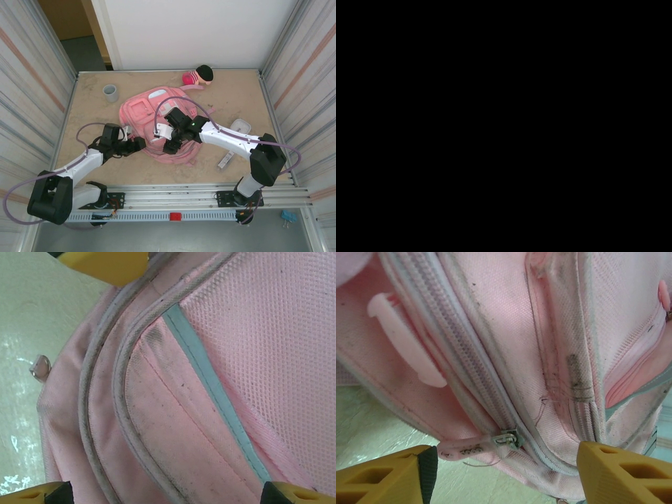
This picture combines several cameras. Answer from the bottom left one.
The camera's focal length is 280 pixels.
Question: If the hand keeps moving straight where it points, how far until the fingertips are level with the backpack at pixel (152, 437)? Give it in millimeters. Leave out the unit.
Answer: 39

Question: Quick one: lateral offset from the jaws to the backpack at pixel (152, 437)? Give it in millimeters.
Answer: left: 8

